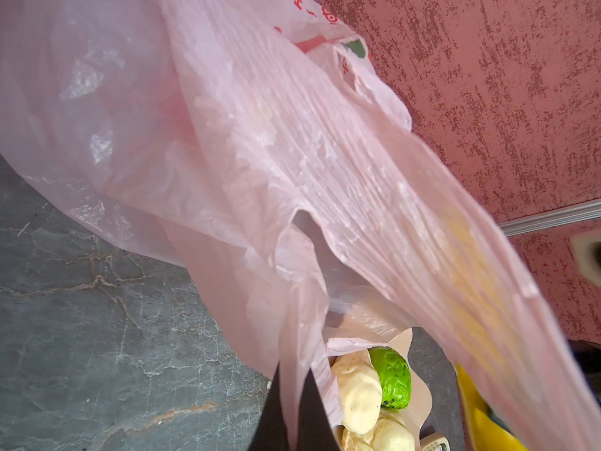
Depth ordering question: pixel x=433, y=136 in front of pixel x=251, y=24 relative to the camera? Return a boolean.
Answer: False
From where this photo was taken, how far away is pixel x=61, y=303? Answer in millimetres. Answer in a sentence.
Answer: I'd estimate 163 mm.
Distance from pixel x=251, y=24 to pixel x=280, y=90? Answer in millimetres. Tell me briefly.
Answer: Roughly 22 mm in a straight line.
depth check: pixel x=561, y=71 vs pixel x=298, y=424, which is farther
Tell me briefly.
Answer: Probably pixel x=561, y=71.
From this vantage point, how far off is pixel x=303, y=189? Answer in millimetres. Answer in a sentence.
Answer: Its depth is about 78 mm.
